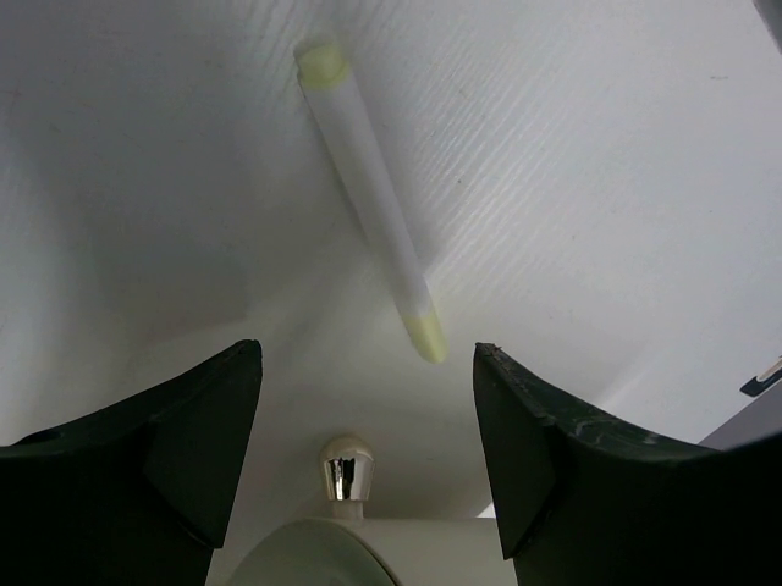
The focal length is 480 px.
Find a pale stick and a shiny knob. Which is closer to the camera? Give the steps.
Pale stick: at (367, 195), depth ≈ 14.5 cm
Shiny knob: at (346, 468), depth ≈ 21.2 cm
Depths: 14.5 < 21.2
Closer: pale stick
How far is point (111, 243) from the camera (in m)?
0.133
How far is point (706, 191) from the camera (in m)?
0.197
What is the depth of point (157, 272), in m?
0.143
